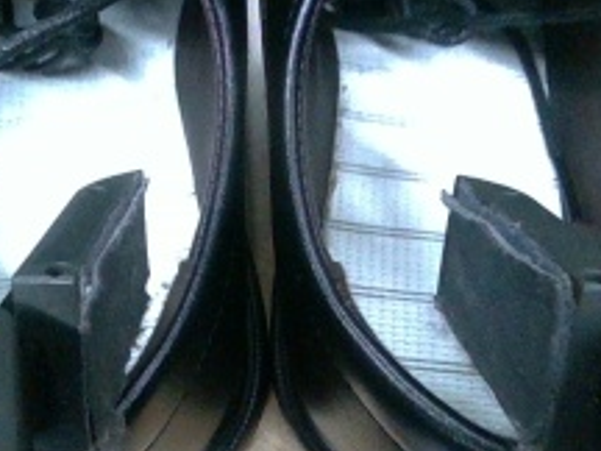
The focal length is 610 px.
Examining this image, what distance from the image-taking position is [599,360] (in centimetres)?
7.7

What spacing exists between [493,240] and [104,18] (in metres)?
0.162

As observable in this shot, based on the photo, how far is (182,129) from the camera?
19.1 cm

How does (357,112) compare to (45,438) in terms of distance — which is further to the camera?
(357,112)

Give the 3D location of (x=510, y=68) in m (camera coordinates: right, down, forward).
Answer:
(0.069, -0.052, 0.205)

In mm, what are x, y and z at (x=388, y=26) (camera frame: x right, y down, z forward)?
(28, -65, 197)

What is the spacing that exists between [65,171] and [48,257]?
0.123 m

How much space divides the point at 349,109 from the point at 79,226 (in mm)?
132

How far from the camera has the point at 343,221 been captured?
189 millimetres

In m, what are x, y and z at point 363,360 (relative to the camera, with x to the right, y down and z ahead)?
(0.009, 0.021, 0.095)

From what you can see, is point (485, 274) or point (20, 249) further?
point (20, 249)

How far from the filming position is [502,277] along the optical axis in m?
0.089

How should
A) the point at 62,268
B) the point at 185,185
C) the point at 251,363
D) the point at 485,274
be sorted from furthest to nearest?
the point at 185,185, the point at 251,363, the point at 485,274, the point at 62,268

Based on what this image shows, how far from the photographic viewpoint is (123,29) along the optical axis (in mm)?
198

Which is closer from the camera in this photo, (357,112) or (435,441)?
(435,441)

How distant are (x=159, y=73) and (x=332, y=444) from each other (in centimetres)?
12.5

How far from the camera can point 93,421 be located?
0.074 m

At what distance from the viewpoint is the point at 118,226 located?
84 mm

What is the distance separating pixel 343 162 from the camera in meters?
0.194

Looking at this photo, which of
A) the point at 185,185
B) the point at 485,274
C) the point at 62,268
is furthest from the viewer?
the point at 185,185

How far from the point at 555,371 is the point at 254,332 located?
3.26 inches

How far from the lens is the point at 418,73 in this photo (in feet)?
0.667

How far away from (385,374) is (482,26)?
0.141 m
